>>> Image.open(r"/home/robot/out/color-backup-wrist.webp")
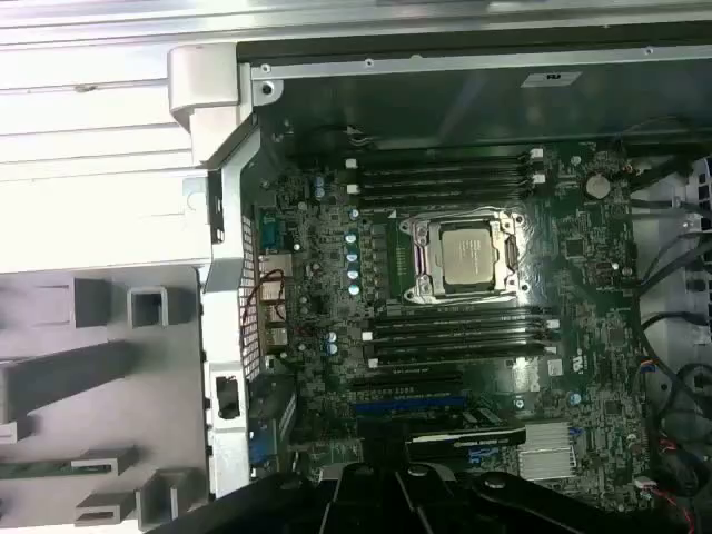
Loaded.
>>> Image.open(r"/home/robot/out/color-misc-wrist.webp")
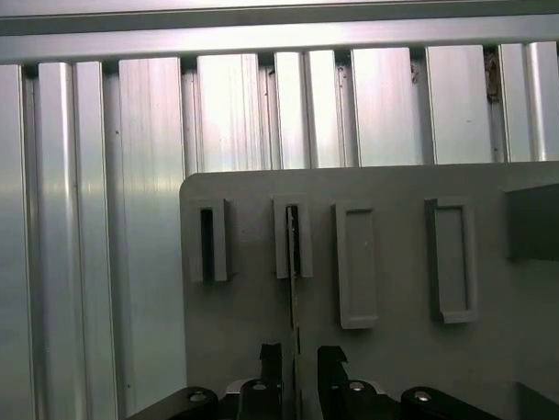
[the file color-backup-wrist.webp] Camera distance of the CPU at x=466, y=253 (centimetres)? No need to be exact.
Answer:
About 35 cm from the camera.
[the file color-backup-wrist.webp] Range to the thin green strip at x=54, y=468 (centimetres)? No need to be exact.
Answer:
The thin green strip at x=54, y=468 sits about 35 cm away.
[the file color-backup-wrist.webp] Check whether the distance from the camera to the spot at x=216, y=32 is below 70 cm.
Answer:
yes
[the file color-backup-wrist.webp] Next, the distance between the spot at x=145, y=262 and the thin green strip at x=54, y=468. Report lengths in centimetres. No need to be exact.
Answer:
Roughly 18 cm.
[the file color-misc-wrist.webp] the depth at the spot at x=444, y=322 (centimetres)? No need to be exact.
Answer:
The spot at x=444, y=322 sits about 17 cm away.
